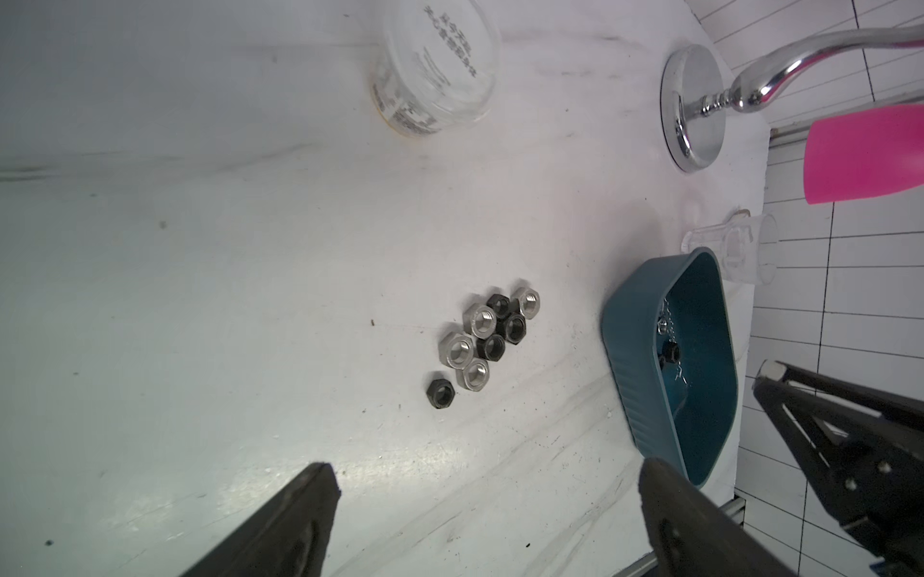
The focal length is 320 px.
The gap between the jaw tips and the silver nut @ (457, 345) is about 15.6 cm.
